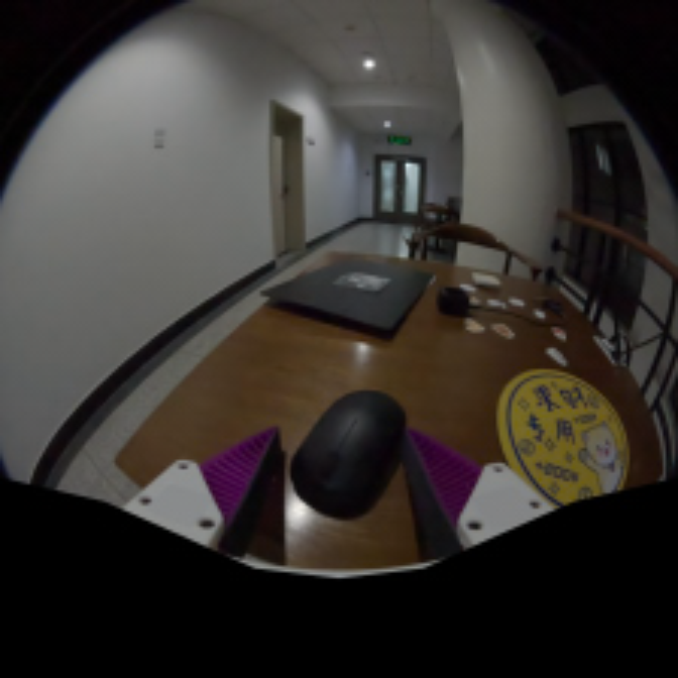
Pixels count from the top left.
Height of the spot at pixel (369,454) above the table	5.2cm
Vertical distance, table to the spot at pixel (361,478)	4.6cm
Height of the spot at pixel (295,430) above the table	0.0cm
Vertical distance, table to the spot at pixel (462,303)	2.1cm
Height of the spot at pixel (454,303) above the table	2.0cm
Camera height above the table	18.0cm
